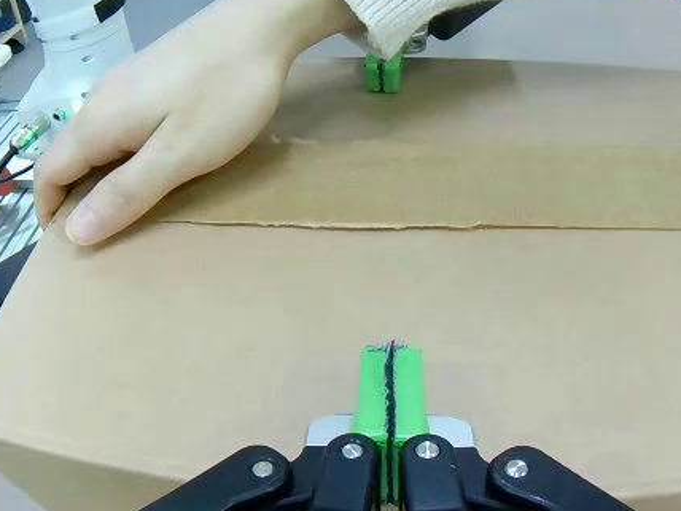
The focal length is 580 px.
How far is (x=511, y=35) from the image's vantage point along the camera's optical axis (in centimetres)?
55.9

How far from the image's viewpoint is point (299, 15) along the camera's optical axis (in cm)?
21.4

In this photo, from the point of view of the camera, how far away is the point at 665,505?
140mm

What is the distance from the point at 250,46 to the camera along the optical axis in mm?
212

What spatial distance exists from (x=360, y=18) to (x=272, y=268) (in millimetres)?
104

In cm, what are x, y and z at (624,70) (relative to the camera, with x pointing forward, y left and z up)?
(29.4, -16.4, 10.5)

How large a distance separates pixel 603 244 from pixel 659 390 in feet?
0.209

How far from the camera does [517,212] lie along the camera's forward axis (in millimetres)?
215

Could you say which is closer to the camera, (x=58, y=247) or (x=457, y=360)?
(x=457, y=360)

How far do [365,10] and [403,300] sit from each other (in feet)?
0.374

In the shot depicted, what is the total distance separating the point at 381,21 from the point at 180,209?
11.1 centimetres

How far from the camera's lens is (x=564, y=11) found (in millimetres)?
604

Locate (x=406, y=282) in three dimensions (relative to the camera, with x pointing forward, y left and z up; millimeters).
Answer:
(195, -22, -9)

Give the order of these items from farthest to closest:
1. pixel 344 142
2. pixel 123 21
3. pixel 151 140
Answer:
pixel 123 21 → pixel 344 142 → pixel 151 140

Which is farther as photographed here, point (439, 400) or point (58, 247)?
point (58, 247)

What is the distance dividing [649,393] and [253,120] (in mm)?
171

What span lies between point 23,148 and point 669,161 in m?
0.676

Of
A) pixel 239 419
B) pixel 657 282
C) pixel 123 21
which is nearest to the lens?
pixel 239 419

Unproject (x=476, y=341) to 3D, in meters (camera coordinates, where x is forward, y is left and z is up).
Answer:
(0.176, -0.042, -0.027)

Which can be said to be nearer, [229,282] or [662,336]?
[662,336]

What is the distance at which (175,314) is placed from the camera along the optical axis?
0.188 metres

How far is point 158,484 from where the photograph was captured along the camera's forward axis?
15.7cm

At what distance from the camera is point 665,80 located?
0.287 metres
